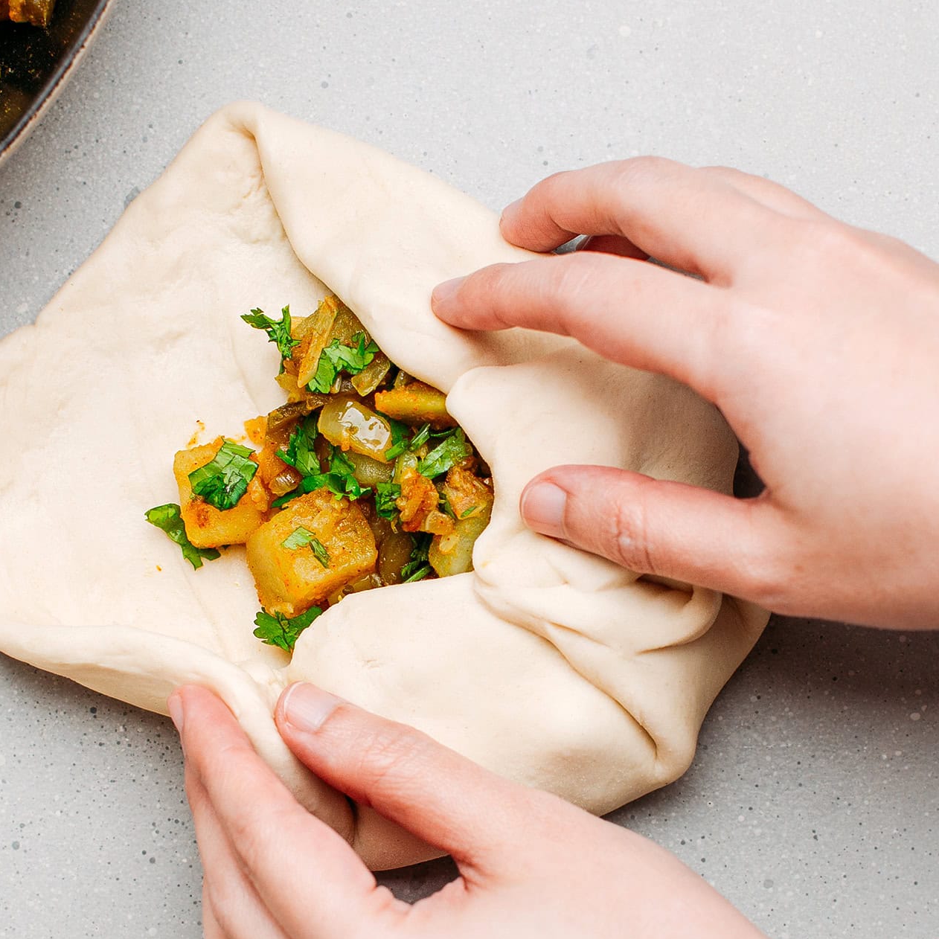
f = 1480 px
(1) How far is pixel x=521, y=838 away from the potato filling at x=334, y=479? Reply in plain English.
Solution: Approximately 9.6 cm.
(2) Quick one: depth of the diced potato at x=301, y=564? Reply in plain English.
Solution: Estimated at 34.3 cm.
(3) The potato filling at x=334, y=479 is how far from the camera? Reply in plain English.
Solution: The camera is 34.9 cm from the potato filling at x=334, y=479.
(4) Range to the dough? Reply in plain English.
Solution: It's about 37.2 cm away.
